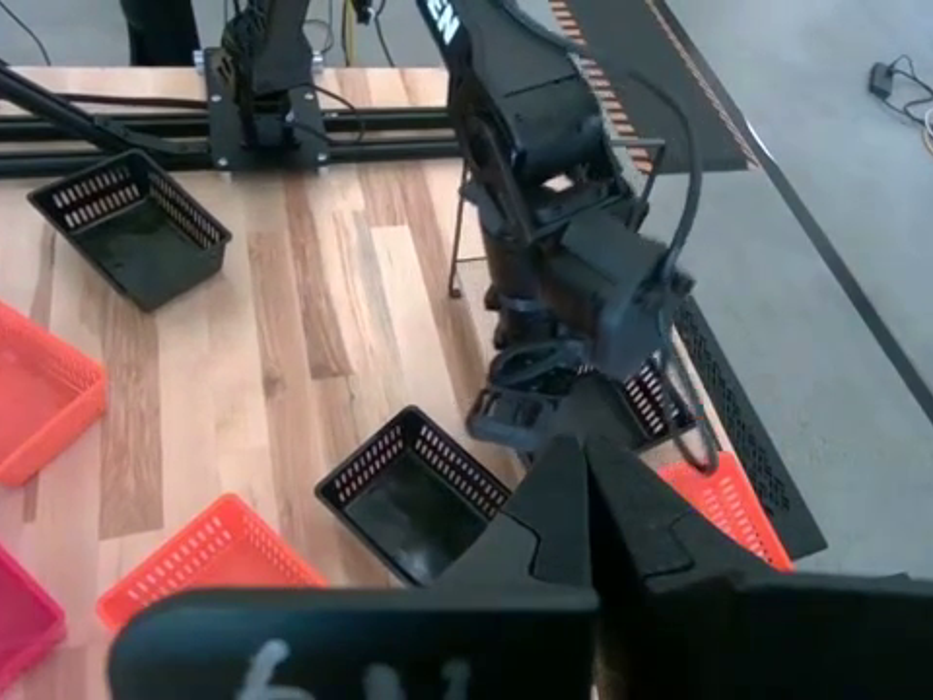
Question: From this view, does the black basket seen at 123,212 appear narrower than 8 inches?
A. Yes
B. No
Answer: A

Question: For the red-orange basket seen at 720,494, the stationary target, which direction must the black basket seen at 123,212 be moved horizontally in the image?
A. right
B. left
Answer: A

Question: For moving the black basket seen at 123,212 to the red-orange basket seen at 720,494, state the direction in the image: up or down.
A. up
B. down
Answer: B

